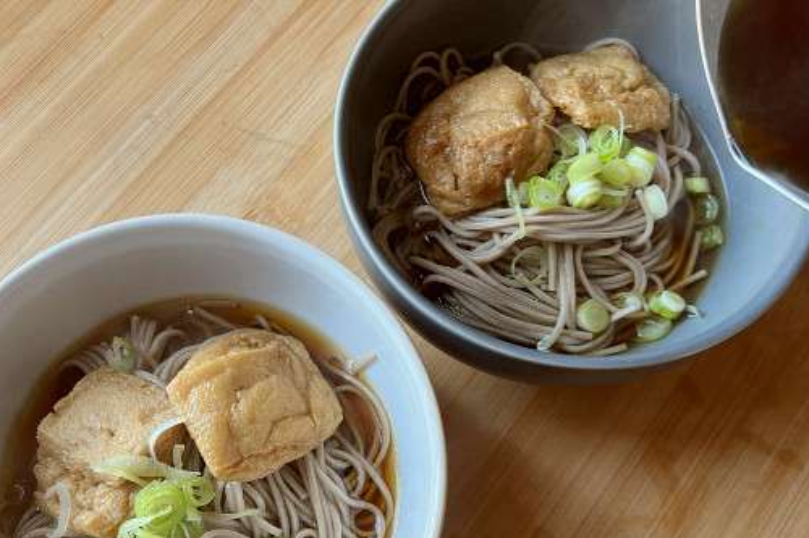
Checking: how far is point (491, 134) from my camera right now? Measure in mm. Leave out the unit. 525
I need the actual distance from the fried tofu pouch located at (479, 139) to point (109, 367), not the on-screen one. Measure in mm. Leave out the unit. 154
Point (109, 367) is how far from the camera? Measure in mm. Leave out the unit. 502
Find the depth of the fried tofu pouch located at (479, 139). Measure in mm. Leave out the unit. 527
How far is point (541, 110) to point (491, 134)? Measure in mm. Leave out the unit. 26
